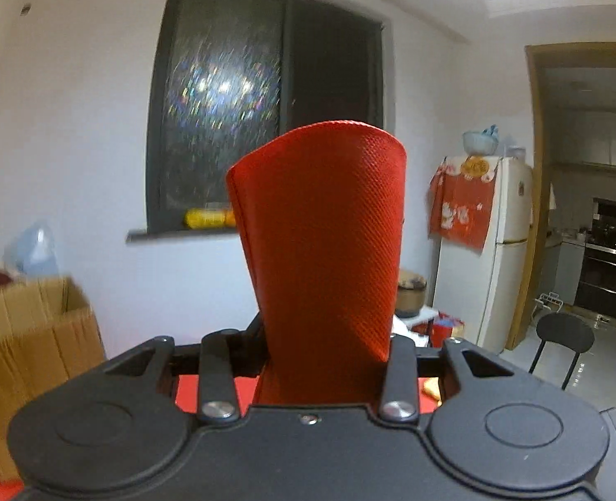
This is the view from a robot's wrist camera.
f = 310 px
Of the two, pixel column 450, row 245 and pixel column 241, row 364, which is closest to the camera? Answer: pixel column 241, row 364
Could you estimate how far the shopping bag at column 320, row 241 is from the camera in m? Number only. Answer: 0.09
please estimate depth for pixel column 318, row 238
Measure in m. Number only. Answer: 0.09
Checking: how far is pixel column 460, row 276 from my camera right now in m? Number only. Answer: 1.79
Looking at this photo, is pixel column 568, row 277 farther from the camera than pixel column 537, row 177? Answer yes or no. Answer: Yes
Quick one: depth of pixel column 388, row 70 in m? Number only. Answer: 1.69
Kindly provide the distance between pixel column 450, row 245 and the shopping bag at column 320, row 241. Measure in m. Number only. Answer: 1.98
